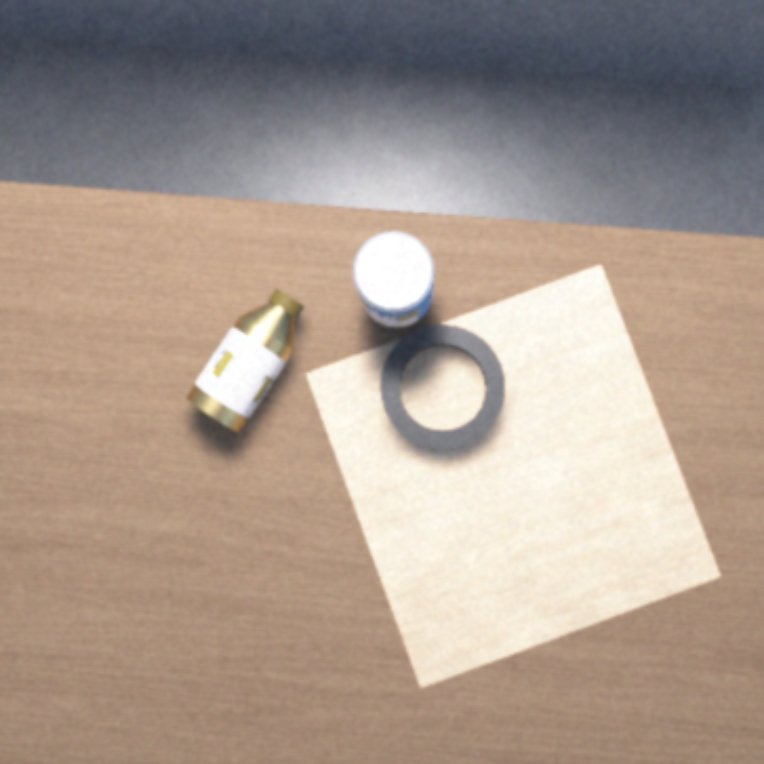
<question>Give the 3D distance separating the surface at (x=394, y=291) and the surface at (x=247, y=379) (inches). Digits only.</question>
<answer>6.3</answer>
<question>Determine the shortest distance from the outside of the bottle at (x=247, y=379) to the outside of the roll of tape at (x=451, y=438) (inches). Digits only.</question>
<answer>3.2</answer>
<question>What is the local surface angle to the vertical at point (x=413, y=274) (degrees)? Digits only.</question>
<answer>90</answer>
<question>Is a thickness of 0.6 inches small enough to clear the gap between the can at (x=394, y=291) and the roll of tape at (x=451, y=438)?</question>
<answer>no</answer>
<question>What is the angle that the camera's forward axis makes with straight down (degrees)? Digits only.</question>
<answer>4</answer>
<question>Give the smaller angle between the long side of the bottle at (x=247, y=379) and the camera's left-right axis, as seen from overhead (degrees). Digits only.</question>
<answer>57</answer>
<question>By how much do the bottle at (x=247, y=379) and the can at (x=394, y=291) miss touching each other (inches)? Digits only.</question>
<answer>1.9</answer>
